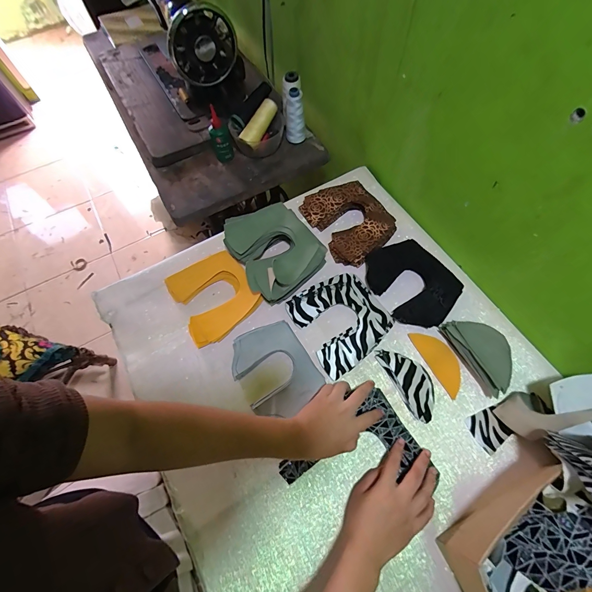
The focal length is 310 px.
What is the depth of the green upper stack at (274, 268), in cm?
57.3
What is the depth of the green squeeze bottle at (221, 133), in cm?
68.7
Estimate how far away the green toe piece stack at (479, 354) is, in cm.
49.2
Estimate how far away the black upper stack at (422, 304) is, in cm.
55.2
